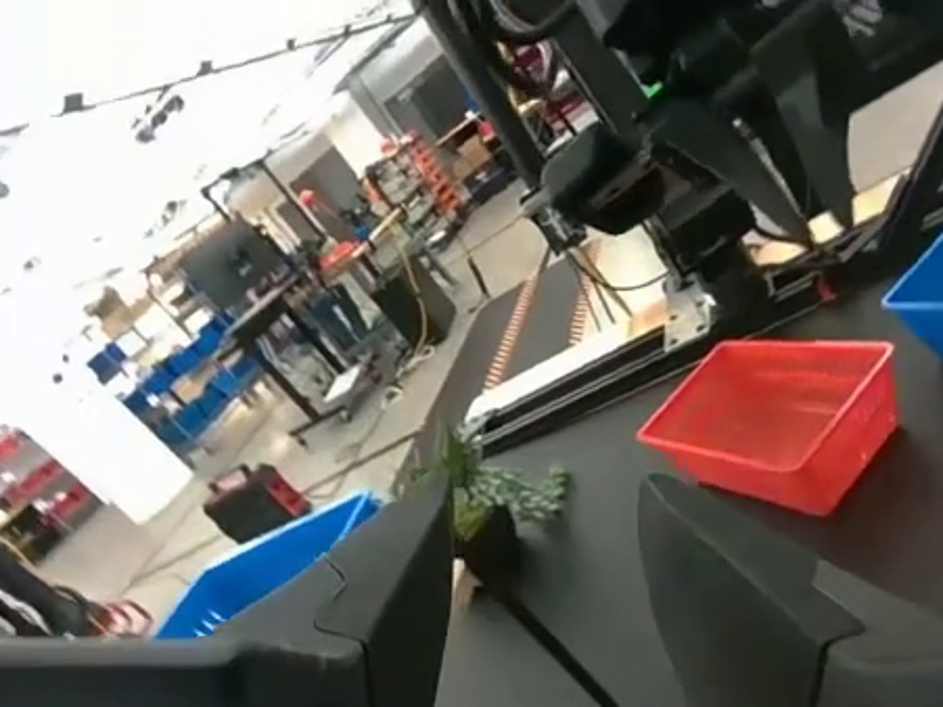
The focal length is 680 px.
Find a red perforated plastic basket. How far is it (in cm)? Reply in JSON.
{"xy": [776, 421], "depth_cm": 51.3}
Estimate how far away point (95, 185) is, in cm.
465.6
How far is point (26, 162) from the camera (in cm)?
444.3
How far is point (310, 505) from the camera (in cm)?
363.9
